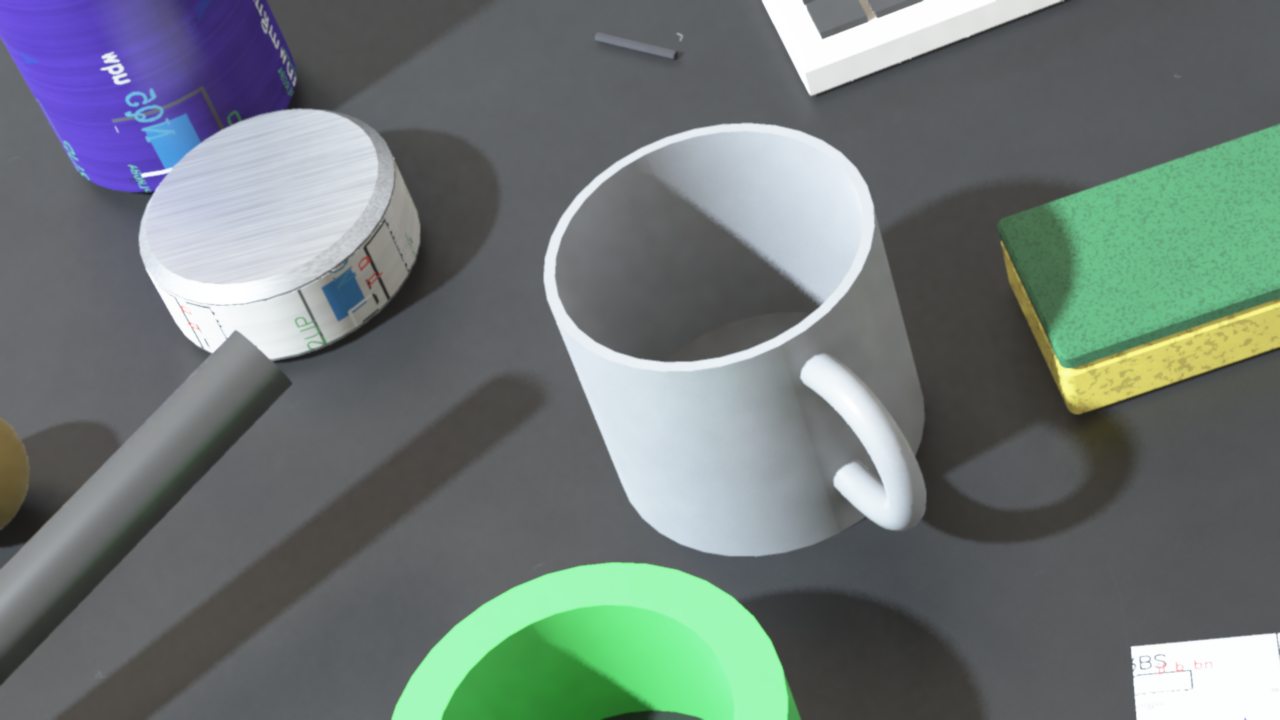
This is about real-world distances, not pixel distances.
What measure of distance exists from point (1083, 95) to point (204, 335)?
0.284 meters

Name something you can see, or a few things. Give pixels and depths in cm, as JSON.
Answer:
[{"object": "mug", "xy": [726, 285], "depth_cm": 76.0}]

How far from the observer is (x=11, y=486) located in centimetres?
77.6

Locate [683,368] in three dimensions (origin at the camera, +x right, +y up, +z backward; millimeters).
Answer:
(11, -2, -661)

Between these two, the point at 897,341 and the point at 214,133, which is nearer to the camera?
the point at 897,341

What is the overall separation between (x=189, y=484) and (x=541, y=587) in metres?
0.112

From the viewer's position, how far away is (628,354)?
2.465 ft

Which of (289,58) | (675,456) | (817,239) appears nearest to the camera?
(675,456)

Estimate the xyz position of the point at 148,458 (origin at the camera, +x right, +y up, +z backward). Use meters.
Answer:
(-0.134, -0.027, -0.705)

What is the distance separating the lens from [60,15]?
0.819m

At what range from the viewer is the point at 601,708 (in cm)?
69.0

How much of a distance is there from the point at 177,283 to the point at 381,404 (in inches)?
2.93

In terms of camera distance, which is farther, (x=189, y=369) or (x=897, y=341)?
(x=189, y=369)

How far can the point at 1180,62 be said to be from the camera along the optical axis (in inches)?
31.61

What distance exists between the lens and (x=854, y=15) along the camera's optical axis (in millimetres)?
829

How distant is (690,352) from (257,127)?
0.172 metres

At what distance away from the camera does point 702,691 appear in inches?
26.44

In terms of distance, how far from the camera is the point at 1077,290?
716 millimetres
